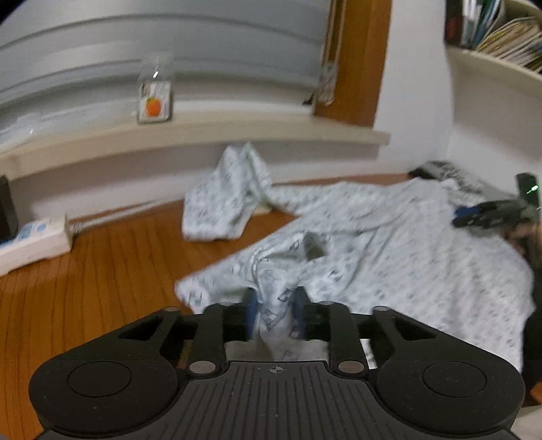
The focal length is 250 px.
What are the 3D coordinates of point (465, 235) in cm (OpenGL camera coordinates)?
(32.2, -0.8, -34.1)

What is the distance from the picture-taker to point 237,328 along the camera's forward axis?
0.09m

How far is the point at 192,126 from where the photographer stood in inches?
10.65

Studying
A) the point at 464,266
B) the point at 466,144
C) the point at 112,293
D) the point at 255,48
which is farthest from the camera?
the point at 466,144

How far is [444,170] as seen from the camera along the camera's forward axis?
67.1 centimetres

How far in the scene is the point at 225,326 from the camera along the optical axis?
8.6 centimetres

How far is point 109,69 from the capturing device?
0.806 feet

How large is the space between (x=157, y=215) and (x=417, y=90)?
700 millimetres

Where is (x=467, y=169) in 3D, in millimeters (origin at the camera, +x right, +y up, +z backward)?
(763, 245, -773)

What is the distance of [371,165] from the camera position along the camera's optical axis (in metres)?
0.57

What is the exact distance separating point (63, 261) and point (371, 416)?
28.7cm

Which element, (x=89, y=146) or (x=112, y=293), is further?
(x=89, y=146)

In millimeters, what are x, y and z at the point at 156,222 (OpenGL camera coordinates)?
(-144, 10, -283)

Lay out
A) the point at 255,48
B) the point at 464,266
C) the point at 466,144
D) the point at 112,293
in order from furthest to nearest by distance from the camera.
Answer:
the point at 466,144
the point at 255,48
the point at 464,266
the point at 112,293

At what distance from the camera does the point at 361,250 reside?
0.890ft

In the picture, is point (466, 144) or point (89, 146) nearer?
point (89, 146)

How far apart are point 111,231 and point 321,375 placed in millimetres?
285

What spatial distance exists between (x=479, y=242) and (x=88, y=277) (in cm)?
53.6

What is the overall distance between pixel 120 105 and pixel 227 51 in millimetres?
191

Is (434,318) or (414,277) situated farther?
(414,277)

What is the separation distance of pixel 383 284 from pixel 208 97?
385 mm

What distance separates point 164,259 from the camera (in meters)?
0.23

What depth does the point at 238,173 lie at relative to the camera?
1.007 ft
